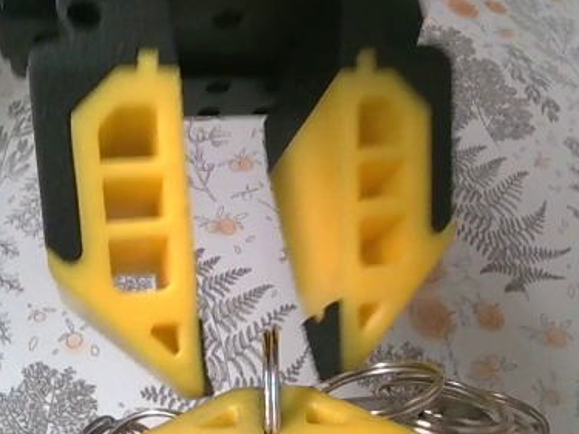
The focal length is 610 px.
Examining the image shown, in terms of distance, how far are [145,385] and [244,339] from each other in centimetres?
6.3

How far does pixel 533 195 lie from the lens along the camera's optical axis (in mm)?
470

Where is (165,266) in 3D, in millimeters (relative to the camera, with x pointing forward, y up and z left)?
(114, -9, 23)

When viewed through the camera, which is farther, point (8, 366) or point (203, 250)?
point (203, 250)

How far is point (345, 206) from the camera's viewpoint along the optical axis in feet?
0.393

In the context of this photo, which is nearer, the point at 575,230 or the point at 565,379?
the point at 565,379

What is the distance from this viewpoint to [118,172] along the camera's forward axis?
106 mm

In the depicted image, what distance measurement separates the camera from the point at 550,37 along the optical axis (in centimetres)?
60.7

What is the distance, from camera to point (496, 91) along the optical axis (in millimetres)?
541

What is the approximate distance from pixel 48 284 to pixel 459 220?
284 millimetres

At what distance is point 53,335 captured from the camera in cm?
34.2

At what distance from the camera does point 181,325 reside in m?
0.110

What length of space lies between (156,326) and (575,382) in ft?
1.131

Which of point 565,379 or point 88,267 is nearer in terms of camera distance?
point 88,267

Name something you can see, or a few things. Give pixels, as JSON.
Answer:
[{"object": "keyring", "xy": [270, 372]}]

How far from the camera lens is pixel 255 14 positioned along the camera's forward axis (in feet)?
0.433

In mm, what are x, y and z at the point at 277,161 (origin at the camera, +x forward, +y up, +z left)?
(162, 15, 3)

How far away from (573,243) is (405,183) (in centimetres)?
37.3
